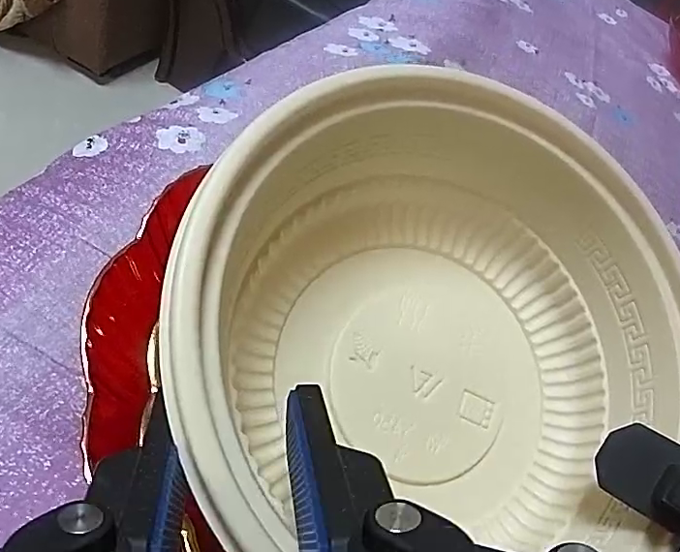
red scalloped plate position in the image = column 126, row 312
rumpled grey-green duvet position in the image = not in the image
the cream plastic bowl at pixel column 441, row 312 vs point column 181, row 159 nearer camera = cream plastic bowl at pixel column 441, row 312
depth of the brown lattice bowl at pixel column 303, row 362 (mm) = can't see any brown lattice bowl
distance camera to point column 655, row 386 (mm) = 152
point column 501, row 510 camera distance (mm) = 151
